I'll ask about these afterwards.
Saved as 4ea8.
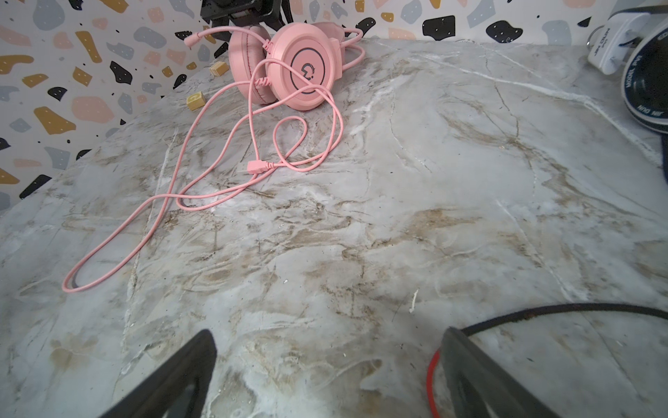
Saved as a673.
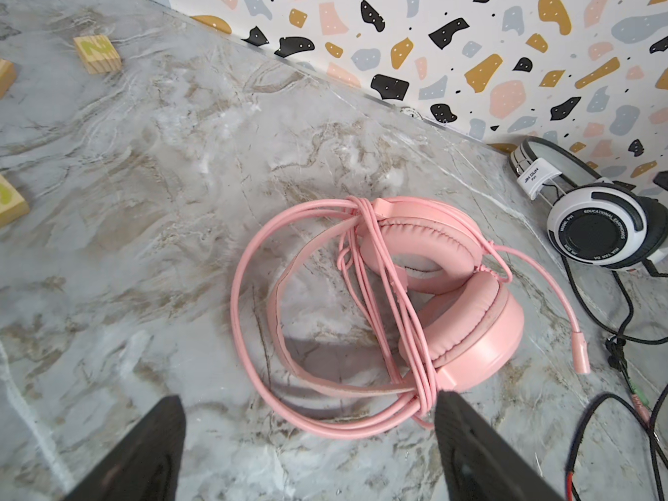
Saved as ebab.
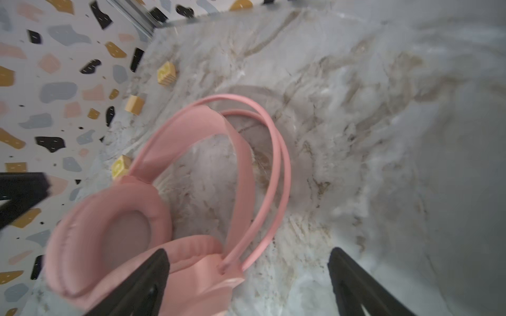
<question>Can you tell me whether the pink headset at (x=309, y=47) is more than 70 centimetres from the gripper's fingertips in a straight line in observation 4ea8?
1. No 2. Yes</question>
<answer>1</answer>
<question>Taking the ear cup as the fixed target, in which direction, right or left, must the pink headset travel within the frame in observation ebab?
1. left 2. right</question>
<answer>1</answer>
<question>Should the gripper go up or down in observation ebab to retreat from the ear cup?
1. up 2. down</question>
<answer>1</answer>
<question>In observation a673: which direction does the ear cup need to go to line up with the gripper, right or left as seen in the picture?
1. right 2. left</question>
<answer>2</answer>
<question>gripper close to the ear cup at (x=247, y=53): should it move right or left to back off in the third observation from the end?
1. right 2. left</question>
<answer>1</answer>
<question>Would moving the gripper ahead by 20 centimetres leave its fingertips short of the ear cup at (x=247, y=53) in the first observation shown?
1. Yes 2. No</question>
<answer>1</answer>
